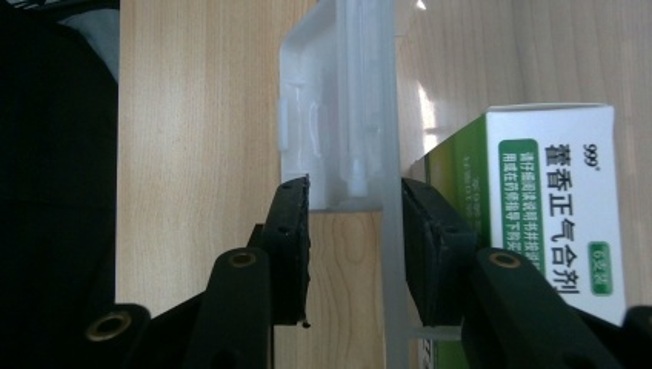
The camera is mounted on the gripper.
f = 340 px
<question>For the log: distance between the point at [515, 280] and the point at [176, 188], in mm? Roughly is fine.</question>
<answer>168 millimetres.</answer>
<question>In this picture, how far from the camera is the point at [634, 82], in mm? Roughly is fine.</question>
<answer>166 millimetres.</answer>
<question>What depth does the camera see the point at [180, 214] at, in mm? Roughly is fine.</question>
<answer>180 millimetres.</answer>
